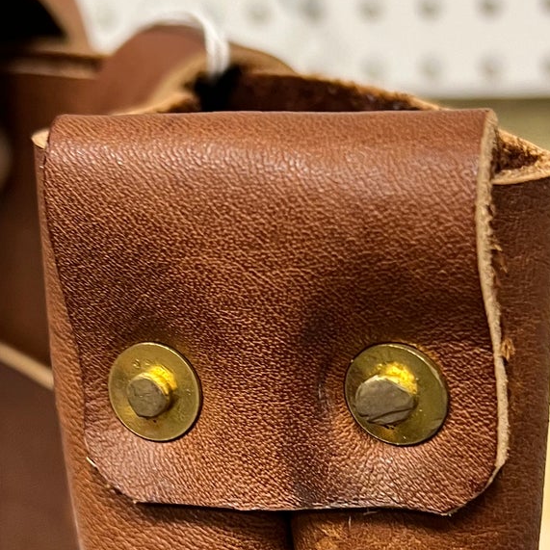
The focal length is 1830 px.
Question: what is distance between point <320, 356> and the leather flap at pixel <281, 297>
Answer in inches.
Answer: 0.4 in

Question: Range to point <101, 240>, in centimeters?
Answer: 27.4 cm

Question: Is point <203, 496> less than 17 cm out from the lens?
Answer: no

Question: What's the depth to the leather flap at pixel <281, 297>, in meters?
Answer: 0.271 m

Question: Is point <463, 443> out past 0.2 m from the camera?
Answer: yes

